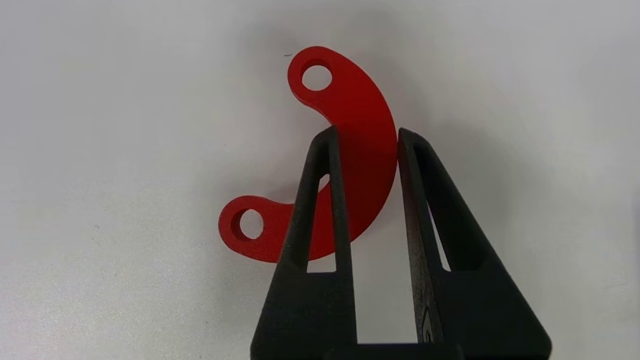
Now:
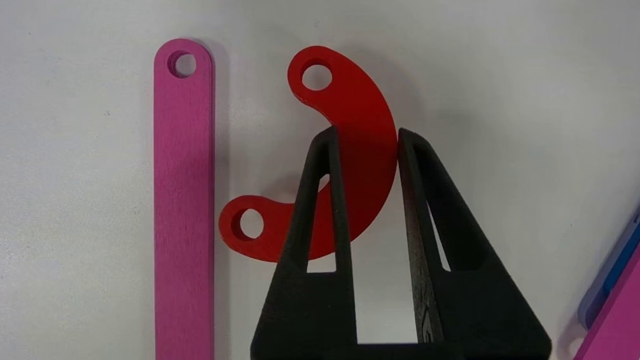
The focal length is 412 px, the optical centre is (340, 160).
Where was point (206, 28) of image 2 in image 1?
out of view
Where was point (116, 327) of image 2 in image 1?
out of view
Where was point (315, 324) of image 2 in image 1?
on the gripper
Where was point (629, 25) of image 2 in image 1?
out of view
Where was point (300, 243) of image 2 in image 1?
on the gripper
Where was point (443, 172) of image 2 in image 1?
on the gripper
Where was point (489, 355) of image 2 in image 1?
on the gripper
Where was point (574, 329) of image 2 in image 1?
out of view
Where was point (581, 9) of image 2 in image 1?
out of view
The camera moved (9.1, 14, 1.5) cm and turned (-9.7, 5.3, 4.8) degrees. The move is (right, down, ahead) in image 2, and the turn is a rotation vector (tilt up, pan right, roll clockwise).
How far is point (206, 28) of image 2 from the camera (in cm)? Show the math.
Same point in image 1: out of view, so can't triangulate
Depth ≈ 13.9 cm
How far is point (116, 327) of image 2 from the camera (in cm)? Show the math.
Same point in image 1: out of view, so can't triangulate
Depth ≈ 14.0 cm
